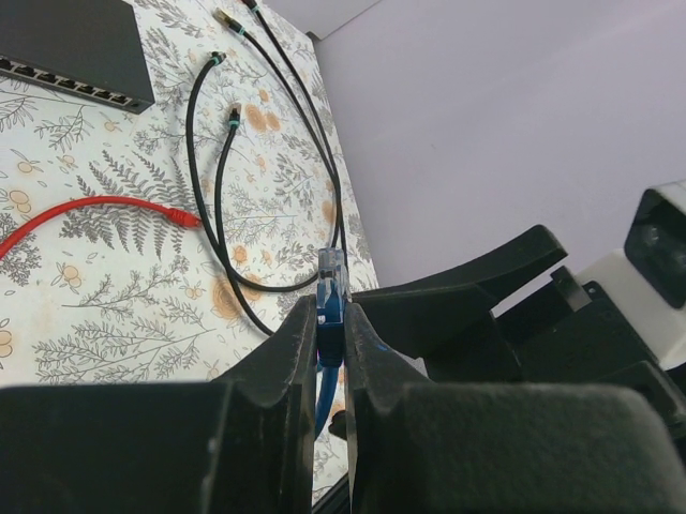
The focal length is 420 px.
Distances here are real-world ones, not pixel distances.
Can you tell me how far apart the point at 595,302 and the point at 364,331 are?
133 mm

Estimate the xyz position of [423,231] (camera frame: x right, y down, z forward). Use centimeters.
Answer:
(15.9, -5.2, 74.9)

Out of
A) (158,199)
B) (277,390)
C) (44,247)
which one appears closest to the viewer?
(277,390)

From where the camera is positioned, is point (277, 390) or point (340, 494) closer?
point (277, 390)

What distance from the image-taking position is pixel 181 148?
1.407 feet

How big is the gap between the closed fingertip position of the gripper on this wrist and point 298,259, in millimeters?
406

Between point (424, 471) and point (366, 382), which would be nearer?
point (424, 471)

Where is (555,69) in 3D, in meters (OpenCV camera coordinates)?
(0.343, -0.298, 0.645)

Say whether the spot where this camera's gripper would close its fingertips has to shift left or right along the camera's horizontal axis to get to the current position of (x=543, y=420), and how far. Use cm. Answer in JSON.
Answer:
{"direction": "right", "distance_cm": 1.7}

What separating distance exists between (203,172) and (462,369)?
0.340m

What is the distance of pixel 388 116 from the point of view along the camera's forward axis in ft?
2.545

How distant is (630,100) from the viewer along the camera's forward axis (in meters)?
0.600

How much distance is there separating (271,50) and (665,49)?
1.856ft

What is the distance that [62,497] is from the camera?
28 mm

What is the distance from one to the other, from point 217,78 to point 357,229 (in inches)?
13.18

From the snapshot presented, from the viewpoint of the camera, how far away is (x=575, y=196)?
2.090 ft

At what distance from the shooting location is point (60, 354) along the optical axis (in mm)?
278

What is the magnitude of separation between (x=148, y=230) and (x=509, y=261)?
11.65 inches

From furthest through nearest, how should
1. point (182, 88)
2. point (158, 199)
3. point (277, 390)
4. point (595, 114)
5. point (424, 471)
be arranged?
point (595, 114)
point (182, 88)
point (158, 199)
point (277, 390)
point (424, 471)

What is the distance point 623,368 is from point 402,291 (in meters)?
0.094

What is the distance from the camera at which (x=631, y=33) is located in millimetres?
599

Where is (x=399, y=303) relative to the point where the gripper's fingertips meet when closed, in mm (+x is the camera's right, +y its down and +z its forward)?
(33, 3, 57)

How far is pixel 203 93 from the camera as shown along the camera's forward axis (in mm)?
480

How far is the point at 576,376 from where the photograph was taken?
17.9 cm

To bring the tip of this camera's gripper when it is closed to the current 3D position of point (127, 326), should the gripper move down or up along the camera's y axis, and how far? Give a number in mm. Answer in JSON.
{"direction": "down", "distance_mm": 33}

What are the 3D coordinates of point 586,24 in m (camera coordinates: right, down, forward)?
(0.379, -0.356, 0.624)

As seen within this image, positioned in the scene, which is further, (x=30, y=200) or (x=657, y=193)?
(x=30, y=200)
